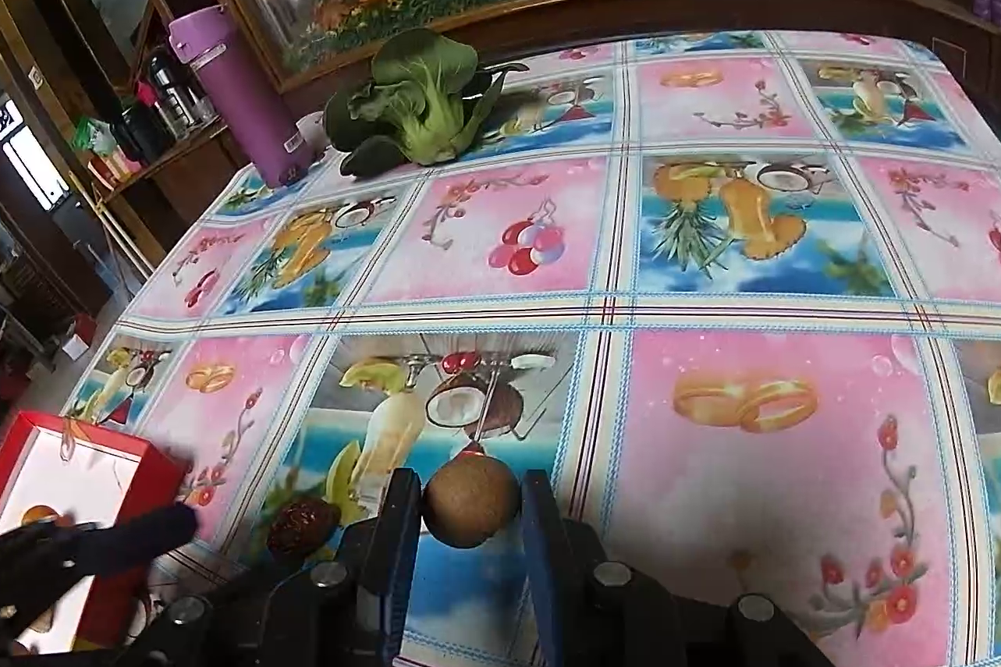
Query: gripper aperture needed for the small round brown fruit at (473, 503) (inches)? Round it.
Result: about 1 in
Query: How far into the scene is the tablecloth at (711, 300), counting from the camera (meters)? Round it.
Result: about 0.18 m
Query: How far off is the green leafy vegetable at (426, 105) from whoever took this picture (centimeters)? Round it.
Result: about 30 cm
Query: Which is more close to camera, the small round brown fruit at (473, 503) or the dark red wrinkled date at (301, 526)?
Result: the small round brown fruit
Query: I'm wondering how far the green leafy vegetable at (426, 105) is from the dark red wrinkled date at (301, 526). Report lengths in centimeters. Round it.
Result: about 28 cm
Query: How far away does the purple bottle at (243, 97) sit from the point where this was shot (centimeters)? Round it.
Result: about 38 cm
